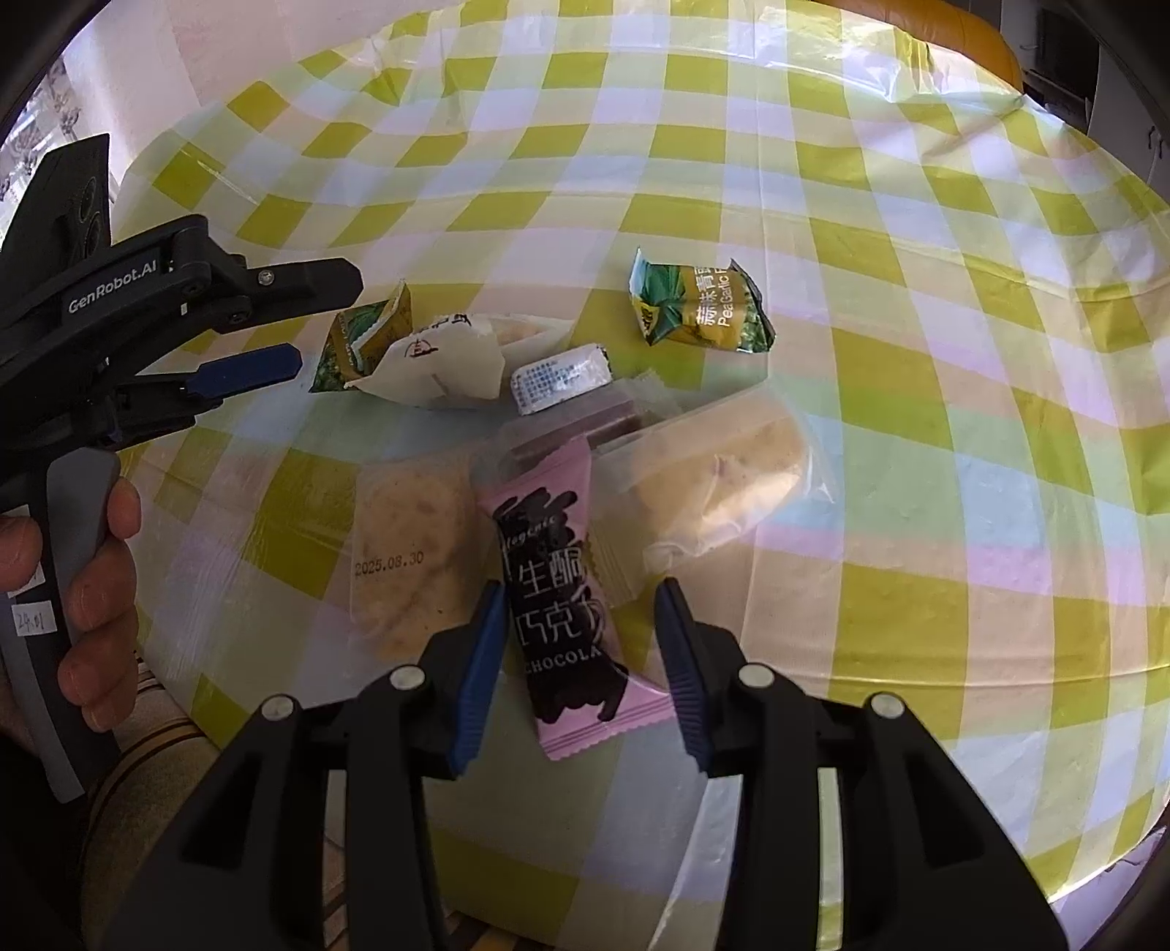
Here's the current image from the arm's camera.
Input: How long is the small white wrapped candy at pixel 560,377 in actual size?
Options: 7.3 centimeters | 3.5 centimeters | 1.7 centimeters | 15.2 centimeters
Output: 3.5 centimeters
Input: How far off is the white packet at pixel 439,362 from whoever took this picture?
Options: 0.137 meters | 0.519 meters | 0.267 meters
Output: 0.137 meters
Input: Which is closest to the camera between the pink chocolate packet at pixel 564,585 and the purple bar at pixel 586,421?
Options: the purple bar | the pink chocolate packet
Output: the pink chocolate packet
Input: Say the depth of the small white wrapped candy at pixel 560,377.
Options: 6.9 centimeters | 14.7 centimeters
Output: 14.7 centimeters
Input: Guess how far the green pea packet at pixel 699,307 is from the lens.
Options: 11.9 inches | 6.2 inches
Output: 6.2 inches
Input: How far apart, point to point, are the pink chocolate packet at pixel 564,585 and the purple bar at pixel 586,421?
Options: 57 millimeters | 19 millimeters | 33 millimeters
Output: 57 millimeters
